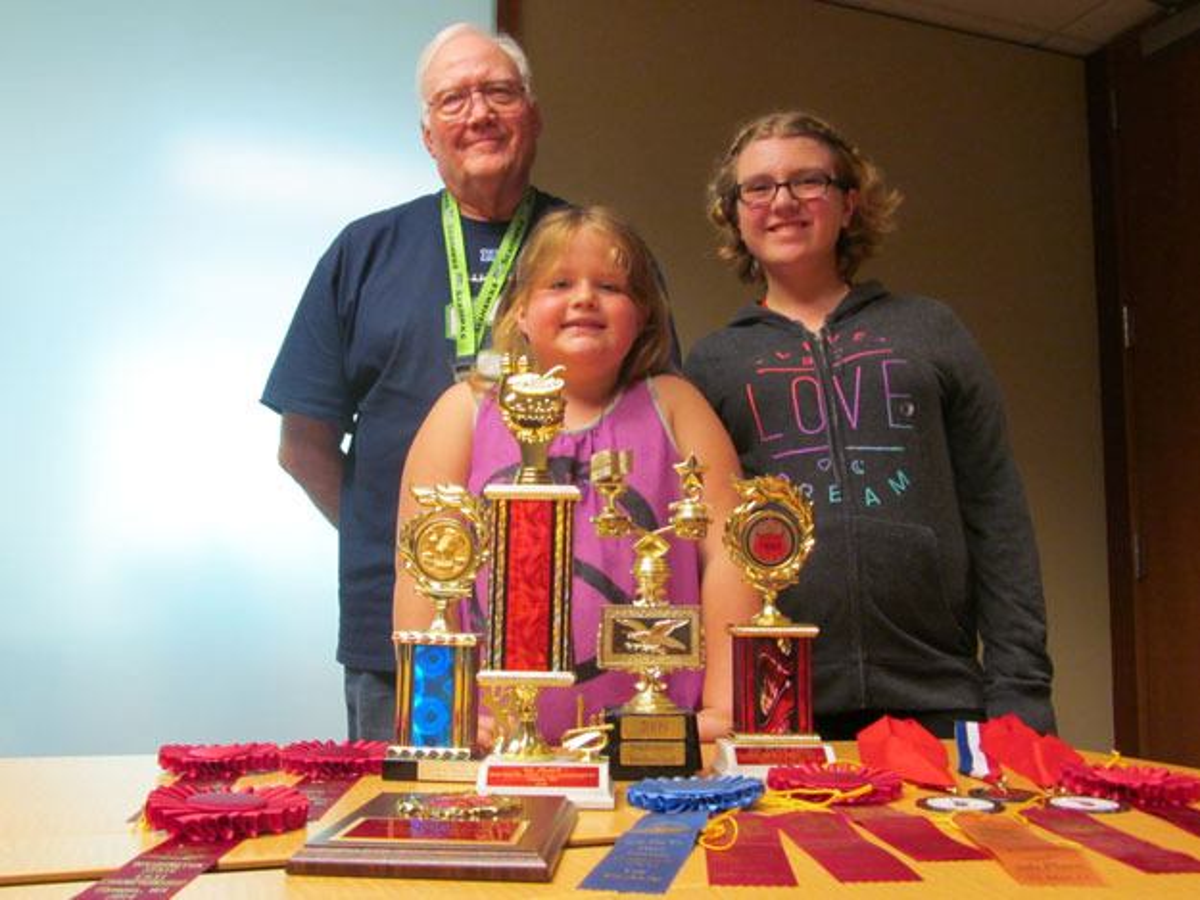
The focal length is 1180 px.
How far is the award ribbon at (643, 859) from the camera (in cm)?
87.9
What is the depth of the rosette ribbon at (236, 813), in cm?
94.0
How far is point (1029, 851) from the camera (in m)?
0.879
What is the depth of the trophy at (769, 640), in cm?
127.0
